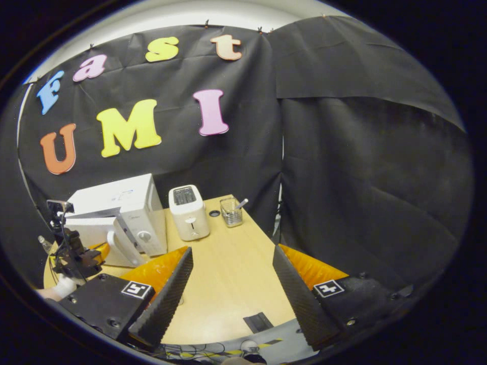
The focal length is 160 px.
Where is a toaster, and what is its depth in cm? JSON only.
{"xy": [187, 205], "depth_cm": 59.2}
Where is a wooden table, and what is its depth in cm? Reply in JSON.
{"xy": [224, 288], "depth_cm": 39.6}
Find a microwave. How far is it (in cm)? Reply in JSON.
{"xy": [129, 200], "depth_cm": 44.6}
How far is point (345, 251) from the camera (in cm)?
66.0
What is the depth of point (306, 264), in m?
0.10
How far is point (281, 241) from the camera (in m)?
1.36
